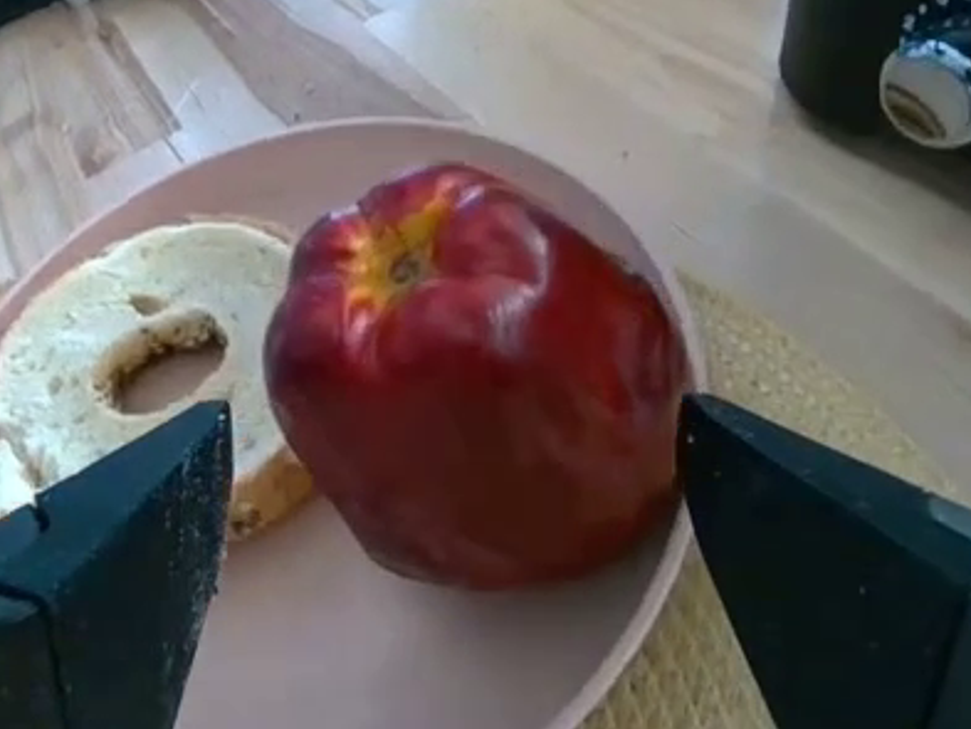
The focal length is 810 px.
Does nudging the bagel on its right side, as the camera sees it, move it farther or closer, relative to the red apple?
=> farther
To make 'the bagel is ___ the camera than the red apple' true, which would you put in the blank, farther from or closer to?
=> farther from
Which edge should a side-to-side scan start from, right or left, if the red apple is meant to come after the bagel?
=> left
